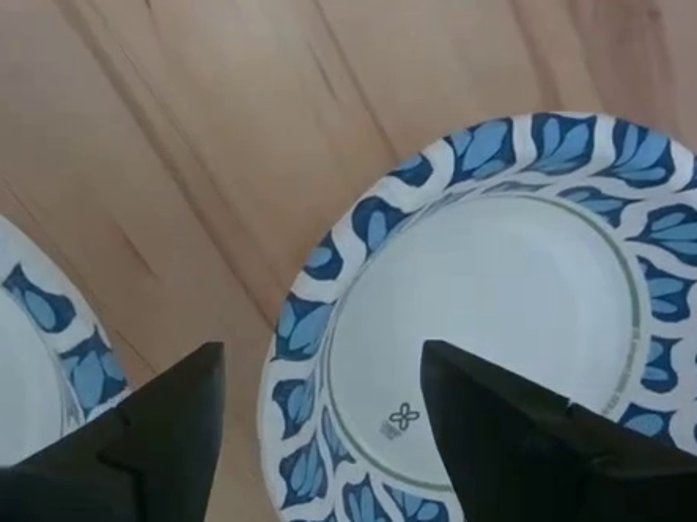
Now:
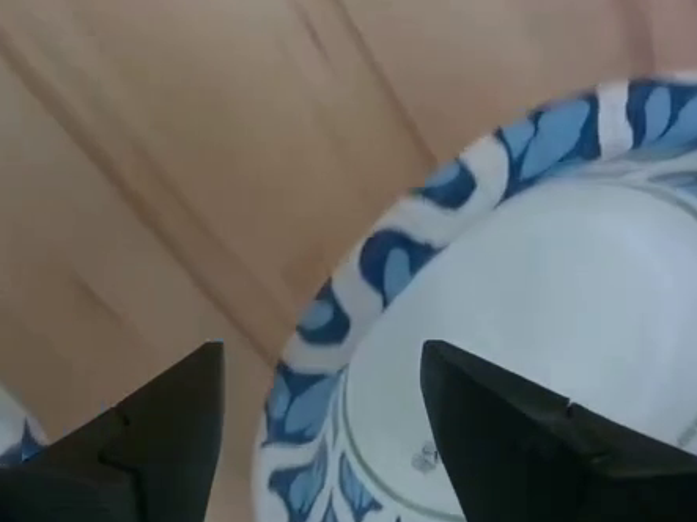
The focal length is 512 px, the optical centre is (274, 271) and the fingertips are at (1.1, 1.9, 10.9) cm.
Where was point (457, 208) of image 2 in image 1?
[419, 186]
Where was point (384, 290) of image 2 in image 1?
[368, 243]
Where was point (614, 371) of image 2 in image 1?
[545, 357]
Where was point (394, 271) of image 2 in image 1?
[375, 229]
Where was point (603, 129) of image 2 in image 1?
[516, 142]
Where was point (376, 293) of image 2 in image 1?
[363, 244]
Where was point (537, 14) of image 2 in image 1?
[472, 60]
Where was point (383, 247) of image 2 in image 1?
[368, 209]
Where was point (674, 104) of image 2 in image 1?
[561, 130]
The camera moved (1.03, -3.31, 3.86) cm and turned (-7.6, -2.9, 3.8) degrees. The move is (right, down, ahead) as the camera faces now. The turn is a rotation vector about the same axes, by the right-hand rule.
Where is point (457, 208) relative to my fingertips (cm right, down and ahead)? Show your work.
In image 1: (419, 186)
Lens distortion: small
With the camera's turn undone = (419, 186) rotated by (7.6, 2.9, -3.8) degrees = (444, 101)
Parallax in y = 101 - 208 = -107 px
Pixels from centre = 101 - 271 = -170 px
Depth = (focal length * move down - pixels from centre * move ahead) / parallax = (512 * (-3.31) - (-170) * 3.86) / (-107) = (-1694.72 - (-656.2)) / (-107) = -1038.52 / (-107) = 9.7 cm
Right of the camera = (x - centre x) * depth / focal length = (457 - 274) * 9.7 / 512 = 3.5 cm
Down from the camera = (y - centre y) * depth / focal length = (208 - 271) * 9.7 / 512 = -1.2 cm
From the fingertips = (right, down, depth) - fingertips = (3.5, -1.2, 9.7) - (1.1, 1.9, 10.9) = (2.4, -3.1, -1.2) cm
Would the fingertips close on that exact spot? no
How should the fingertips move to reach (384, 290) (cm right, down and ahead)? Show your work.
In image 1: (368, 243)
Lens distortion: small
With the camera's turn undone = (368, 243) rotated by (7.6, 2.9, -3.8) degrees = (393, 166)
Parallax in y = 166 - 290 = -124 px
Pixels from centre = 166 - 271 = -105 px
Depth = (focal length * move down - pixels from centre * move ahead) / parallax = (512 * (-3.31) - (-105) * 3.86) / (-124) = (-1694.72 - (-405.3)) / (-124) = -1289.42 / (-124) = 10.4 cm
Right of the camera = (x - centre x) * depth / focal length = (384 - 274) * 10.4 / 512 = 2.2 cm
Down from the camera = (y - centre y) * depth / focal length = (290 - 271) * 10.4 / 512 = 0.4 cm
From the fingertips = (right, down, depth) - fingertips = (2.2, 0.4, 10.4) - (1.1, 1.9, 10.9) = (1.1, -1.5, -0.5) cm
Would the fingertips close on that exact spot? maybe
